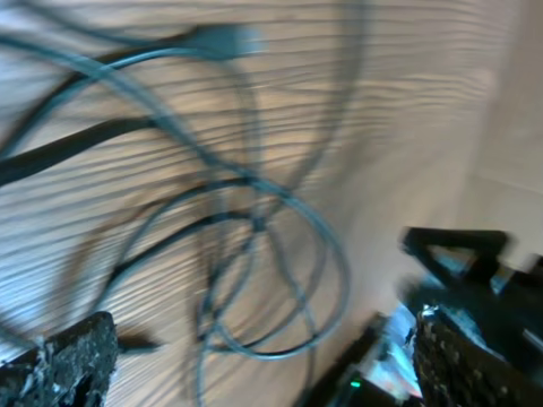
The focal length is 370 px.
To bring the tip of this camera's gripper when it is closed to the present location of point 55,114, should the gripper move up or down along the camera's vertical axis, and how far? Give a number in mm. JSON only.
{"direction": "up", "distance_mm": 65}

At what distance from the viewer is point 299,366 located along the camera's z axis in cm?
38.5

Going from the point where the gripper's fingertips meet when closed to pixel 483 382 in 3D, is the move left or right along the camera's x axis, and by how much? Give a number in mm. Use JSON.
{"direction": "right", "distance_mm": 40}

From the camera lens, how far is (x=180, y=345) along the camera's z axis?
22.3 cm

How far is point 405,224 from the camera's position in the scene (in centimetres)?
52.2

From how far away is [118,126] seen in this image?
146 mm

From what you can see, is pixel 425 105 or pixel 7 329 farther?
pixel 425 105

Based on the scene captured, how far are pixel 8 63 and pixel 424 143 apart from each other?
0.44m

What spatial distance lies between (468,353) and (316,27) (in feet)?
0.66

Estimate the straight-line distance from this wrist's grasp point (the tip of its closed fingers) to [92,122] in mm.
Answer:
101

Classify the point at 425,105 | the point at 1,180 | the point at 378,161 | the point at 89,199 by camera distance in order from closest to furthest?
the point at 1,180 → the point at 89,199 → the point at 378,161 → the point at 425,105

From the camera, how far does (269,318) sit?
11.78 inches

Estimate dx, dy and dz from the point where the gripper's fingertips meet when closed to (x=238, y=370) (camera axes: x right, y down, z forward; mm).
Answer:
(-25, 98, 194)

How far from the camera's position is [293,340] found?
35.2 cm

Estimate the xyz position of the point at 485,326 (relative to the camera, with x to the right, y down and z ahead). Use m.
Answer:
(0.112, 0.064, 0.191)

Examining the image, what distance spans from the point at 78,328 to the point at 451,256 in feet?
0.90

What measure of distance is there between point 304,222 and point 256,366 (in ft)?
0.43

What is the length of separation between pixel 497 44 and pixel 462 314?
0.56 metres

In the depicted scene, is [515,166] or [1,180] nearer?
[1,180]

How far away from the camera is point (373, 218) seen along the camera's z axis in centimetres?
41.0

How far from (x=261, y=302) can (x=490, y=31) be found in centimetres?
51.9

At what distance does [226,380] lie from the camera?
279mm

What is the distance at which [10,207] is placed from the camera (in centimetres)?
12.6

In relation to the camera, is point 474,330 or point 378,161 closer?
point 474,330

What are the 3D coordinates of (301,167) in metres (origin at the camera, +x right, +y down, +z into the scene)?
(0.021, -0.025, 0.260)

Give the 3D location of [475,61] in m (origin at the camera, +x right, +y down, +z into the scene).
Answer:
(0.289, -0.201, 0.518)

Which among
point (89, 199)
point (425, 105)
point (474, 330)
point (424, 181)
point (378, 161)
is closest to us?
point (89, 199)
